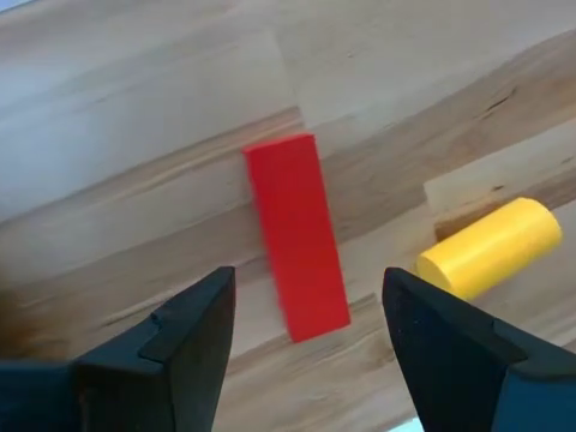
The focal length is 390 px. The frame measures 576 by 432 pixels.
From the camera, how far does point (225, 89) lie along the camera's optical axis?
16.2 cm

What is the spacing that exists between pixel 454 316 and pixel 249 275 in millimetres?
117

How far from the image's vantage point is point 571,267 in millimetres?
228

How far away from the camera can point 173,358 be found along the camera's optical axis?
0.059m

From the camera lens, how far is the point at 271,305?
188 mm

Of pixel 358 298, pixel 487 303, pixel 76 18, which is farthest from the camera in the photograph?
pixel 487 303

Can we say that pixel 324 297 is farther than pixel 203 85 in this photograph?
Yes

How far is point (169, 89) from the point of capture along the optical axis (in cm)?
15.7

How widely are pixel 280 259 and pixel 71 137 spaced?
3.92 inches

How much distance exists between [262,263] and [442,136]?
4.20 inches

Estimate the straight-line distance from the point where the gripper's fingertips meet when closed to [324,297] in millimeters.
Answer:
79

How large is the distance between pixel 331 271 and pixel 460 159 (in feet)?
0.283

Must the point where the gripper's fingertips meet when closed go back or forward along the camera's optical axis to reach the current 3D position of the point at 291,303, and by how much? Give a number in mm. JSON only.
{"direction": "forward", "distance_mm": 73}

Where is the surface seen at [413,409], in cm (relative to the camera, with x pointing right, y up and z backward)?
(7.2, -11.2, -22.3)

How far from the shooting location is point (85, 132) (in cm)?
15.3

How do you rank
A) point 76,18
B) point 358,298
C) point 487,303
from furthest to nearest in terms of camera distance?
point 487,303 > point 358,298 > point 76,18

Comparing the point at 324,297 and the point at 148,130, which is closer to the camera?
the point at 148,130

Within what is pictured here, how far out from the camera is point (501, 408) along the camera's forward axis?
0.062 metres

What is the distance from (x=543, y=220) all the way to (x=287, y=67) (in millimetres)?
138

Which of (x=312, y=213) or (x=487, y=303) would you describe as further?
(x=487, y=303)

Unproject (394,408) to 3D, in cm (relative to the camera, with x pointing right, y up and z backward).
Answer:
(6.0, -10.9, -21.9)

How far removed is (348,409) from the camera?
0.212 meters

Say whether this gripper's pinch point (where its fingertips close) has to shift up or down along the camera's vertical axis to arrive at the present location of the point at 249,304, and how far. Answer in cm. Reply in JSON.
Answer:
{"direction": "down", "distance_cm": 2.2}

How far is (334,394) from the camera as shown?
0.208 m

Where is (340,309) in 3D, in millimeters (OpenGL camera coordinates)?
(25, -45, -190)

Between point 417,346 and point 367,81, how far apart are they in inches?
4.97

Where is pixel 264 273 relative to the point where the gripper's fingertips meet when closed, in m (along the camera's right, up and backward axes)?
(-0.019, -0.007, -0.074)
